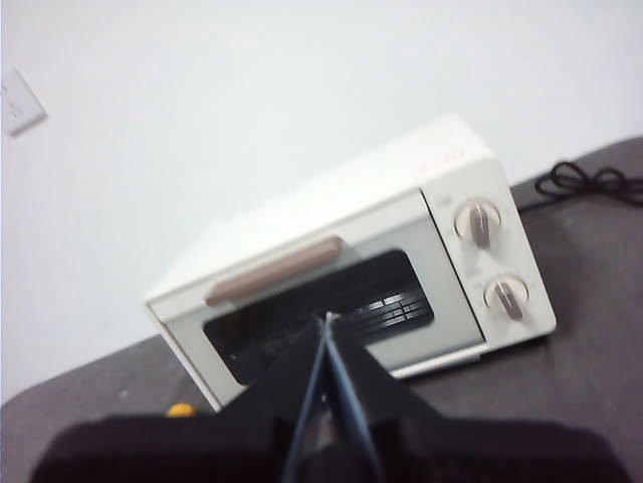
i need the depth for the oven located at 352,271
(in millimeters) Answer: 416 mm
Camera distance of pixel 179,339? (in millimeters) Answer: 465 mm
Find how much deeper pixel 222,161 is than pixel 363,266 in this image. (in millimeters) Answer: 397 mm
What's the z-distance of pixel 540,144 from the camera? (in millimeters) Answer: 778 mm
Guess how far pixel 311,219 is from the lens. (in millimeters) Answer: 428 mm
